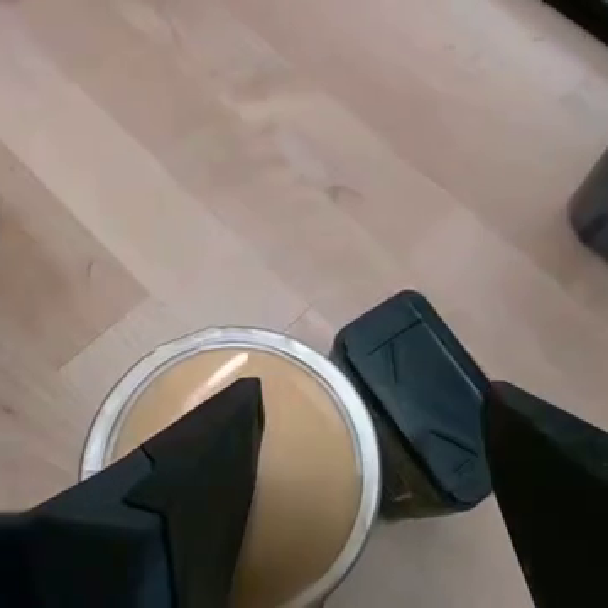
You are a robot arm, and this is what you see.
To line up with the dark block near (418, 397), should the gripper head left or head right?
right

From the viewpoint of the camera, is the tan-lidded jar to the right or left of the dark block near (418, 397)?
left

